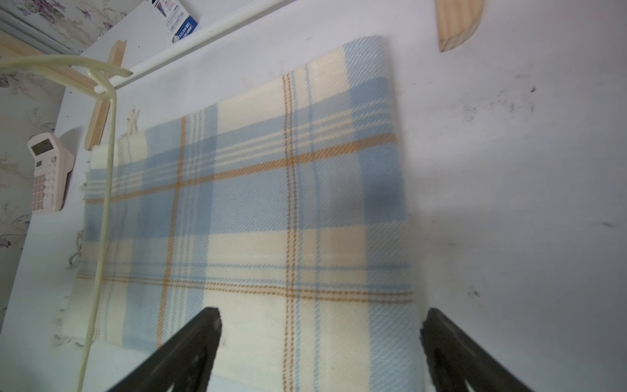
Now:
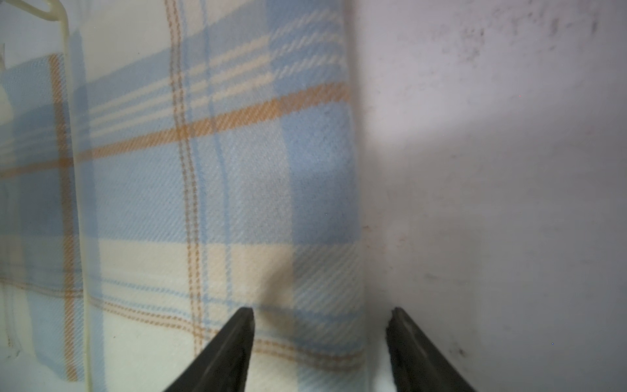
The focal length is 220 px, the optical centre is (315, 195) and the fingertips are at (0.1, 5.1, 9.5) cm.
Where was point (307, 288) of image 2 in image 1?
[376, 250]
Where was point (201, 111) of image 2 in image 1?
[305, 148]
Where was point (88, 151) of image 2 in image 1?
[210, 175]
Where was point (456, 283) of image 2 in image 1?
[469, 247]
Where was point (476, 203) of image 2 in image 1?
[478, 198]
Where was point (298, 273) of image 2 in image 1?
[369, 242]
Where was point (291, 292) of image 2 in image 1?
[364, 255]
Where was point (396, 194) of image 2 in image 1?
[428, 194]
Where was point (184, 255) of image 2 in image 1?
[284, 238]
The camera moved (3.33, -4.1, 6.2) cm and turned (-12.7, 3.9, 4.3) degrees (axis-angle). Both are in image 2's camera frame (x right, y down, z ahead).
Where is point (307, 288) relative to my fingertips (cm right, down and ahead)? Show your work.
In image 1: (376, 250)
Lens distortion: small
Without the rotation = (376, 250) rotated by (12.7, -3.9, -4.3) degrees = (361, 196)
Shift in y = 196 − 288 = -92 px
Pixels from centre = 196 − 195 = 1 px
Depth = (focal length × move down − pixels from centre × move ahead) / shift = (220 × (-4.1) − 1 × 6.2) / (-92) = (-902 − 6.2) / (-92) = -908.2 / (-92) = 9.9 cm
Right of the camera ≈ -0.3 cm
Down from the camera ≈ 3.9 cm
From the fingertips = (right, down, depth) − fingertips = (-0.3, 3.9, 9.9) − (0.1, 5.1, 9.5) = (-0.4, -1.2, 0.4) cm
Would closing now pinch that exact spot? maybe
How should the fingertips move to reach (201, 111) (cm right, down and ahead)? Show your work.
In image 1: (305, 148)
Lens distortion: small
Without the rotation = (305, 148) rotated by (12.7, -3.9, -4.3) degrees = (283, 95)
Shift in x = 283 − 201 = 82 px
Pixels from centre = 283 − 315 = -32 px
Depth = (focal length × move right − pixels from centre × move ahead) / shift = (220 × 3.33 − (-32) × 6.2) / 82 = (732.6 − (-198.4)) / 82 = 931 / 82 = 11.4 cm
Right of the camera ≈ -5.9 cm
Down from the camera ≈ -4.0 cm
From the fingertips = (right, down, depth) − fingertips = (-5.9, -4.0, 11.4) − (0.1, 5.1, 9.5) = (-6.0, -9.1, 1.9) cm
Would closing now pinch that exact spot? no
